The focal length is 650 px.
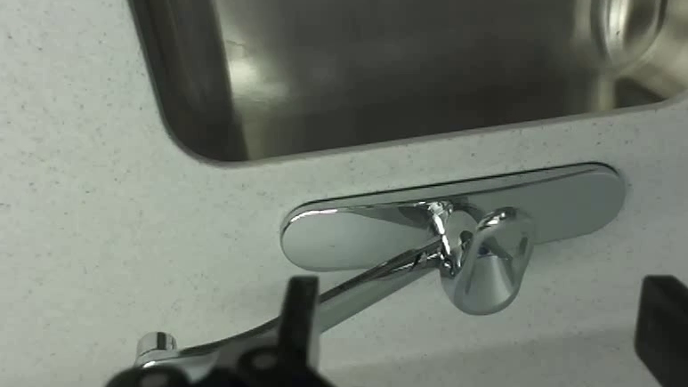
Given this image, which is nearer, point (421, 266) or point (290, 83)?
point (421, 266)

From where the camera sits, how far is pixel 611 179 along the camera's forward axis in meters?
0.475

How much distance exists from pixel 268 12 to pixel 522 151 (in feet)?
0.792

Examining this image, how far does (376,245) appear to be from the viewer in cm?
48.2

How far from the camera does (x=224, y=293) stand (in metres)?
0.504

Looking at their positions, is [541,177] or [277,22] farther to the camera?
[277,22]

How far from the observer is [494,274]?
1.252 ft

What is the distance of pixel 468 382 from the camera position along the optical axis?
52.6 cm

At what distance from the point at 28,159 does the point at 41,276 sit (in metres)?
0.096

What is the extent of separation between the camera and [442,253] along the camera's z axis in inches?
17.41

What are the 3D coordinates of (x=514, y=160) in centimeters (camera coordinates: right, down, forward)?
(12.3, -2.4, 46.9)

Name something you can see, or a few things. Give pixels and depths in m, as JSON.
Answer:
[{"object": "spout", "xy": [370, 289], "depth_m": 0.411}, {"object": "handle", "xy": [504, 233], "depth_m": 0.342}]

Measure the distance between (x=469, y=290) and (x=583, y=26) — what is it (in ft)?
0.996

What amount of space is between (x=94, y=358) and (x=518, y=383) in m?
0.342

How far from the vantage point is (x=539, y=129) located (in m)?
0.458

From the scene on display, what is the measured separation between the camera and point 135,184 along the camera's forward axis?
44.8 centimetres

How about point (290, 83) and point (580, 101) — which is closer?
point (580, 101)

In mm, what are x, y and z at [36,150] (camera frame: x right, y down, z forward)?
(-199, -27, 428)
